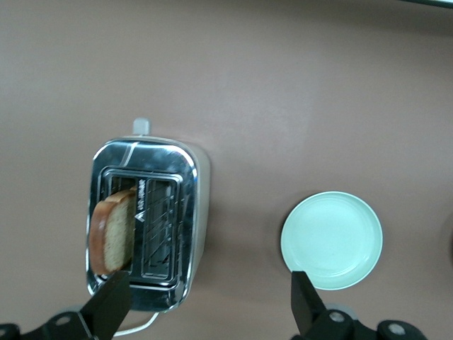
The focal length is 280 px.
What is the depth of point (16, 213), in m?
0.572
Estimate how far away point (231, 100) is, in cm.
54.2
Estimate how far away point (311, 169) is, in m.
0.548
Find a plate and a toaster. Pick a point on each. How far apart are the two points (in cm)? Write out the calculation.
Plate: at (333, 230), depth ≈ 54.9 cm
Toaster: at (165, 171), depth ≈ 37.1 cm
Difference in the image plane ≈ 31.7 cm
Depth difference = 54.9 − 37.1 = 17.8 cm
Total distance = √(difference in the image plane² + depth difference²) = √(31.7² + 17.8²) = 36.4 cm
